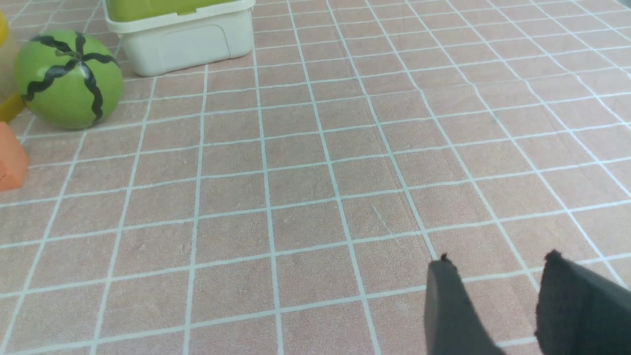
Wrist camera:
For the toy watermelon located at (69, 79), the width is 7.4 centimetres.
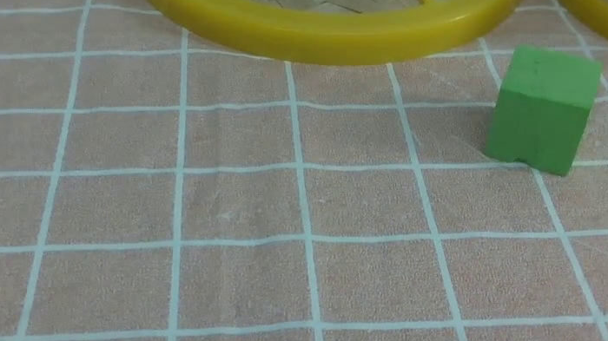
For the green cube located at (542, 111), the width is 3.4 centimetres.
